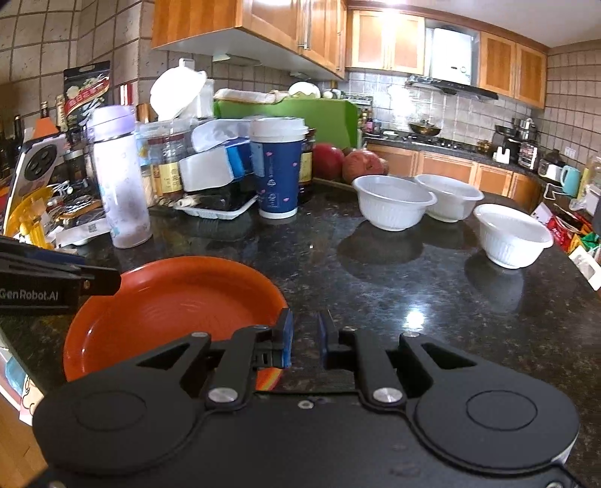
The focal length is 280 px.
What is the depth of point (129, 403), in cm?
4.6
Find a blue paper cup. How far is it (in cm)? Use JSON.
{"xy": [278, 169], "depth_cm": 40.7}
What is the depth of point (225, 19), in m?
0.619
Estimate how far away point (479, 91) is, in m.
2.085
